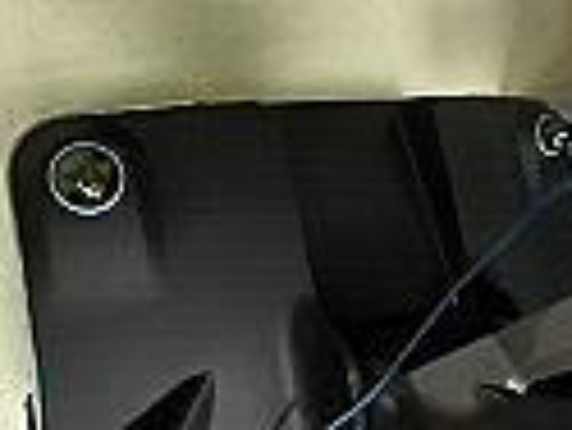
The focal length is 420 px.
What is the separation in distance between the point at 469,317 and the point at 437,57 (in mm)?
626

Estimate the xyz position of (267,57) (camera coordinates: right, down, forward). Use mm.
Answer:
(-32, -270, 709)

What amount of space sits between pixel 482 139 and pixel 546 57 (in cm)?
70.6

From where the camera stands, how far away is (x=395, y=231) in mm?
467

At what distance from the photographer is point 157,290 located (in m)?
0.334

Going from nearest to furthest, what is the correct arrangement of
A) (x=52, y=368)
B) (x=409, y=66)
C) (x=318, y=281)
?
1. (x=52, y=368)
2. (x=318, y=281)
3. (x=409, y=66)

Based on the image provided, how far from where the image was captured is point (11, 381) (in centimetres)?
54.0

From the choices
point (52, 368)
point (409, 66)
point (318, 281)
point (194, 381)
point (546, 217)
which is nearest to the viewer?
point (194, 381)

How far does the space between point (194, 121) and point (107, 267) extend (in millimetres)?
143

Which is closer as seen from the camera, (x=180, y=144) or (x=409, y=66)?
(x=180, y=144)

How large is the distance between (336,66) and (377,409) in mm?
616

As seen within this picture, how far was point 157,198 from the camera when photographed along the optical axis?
0.342 m

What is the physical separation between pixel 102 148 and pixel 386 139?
0.314 metres

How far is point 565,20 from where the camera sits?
1048 millimetres

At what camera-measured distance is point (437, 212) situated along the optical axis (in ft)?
1.584

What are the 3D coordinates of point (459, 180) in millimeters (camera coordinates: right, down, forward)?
(197, -39, 476)

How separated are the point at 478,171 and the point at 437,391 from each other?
0.300m

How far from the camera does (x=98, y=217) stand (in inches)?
12.74

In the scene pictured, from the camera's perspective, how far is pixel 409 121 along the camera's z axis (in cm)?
49.9

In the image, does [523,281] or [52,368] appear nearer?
[52,368]

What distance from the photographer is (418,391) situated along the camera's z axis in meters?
0.287

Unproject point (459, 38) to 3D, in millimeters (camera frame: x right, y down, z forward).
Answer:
(371, -377, 897)

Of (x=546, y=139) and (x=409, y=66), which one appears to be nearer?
(x=546, y=139)
